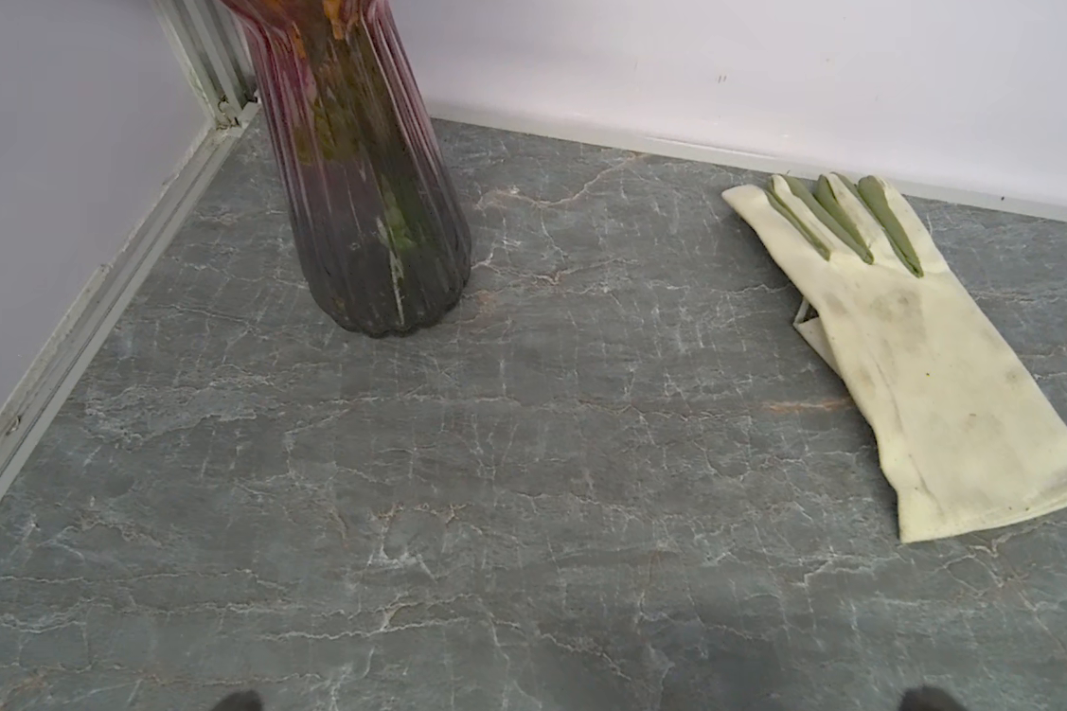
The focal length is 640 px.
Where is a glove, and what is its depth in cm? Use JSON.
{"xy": [982, 461], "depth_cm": 36.1}
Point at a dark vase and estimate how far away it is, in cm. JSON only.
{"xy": [376, 208], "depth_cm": 33.3}
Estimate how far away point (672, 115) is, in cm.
49.6
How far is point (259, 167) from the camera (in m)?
0.472
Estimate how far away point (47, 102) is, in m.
0.398
